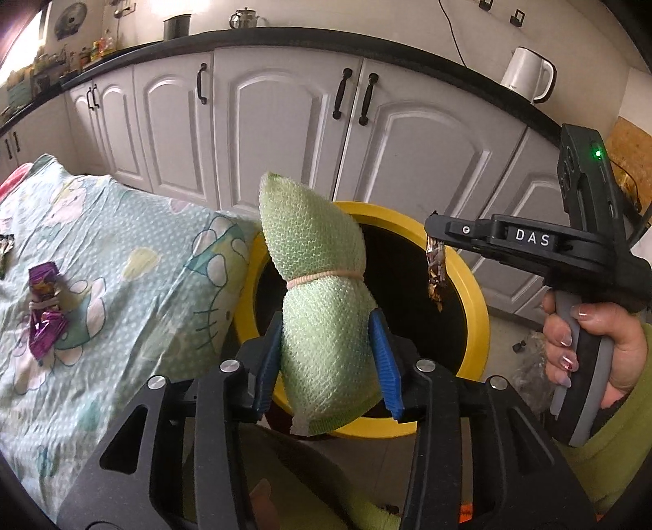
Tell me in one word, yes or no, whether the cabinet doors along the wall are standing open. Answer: No
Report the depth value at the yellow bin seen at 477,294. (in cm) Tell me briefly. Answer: 25.6 cm or so.
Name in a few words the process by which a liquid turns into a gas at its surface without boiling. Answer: Evaporation
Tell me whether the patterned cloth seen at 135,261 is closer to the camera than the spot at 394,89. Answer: yes
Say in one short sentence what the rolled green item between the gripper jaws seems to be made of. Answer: It seems to be made of soft, textured fabric.
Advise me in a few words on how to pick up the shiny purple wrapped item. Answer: Pinch it gently by the middle.
